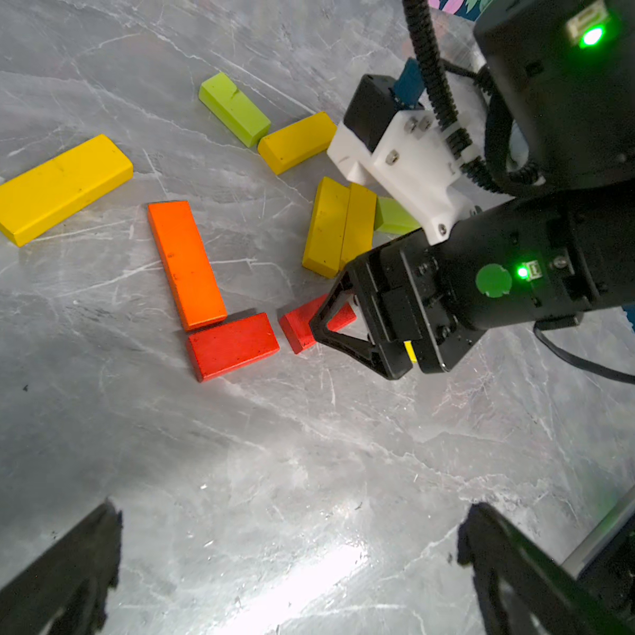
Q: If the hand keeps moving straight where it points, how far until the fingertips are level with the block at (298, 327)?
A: 18 centimetres
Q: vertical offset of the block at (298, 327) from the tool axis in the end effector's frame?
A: 4 centimetres down
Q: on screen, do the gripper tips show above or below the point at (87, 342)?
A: below
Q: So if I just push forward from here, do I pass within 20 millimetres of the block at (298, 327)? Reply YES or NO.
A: NO
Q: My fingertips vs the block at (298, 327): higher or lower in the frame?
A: lower
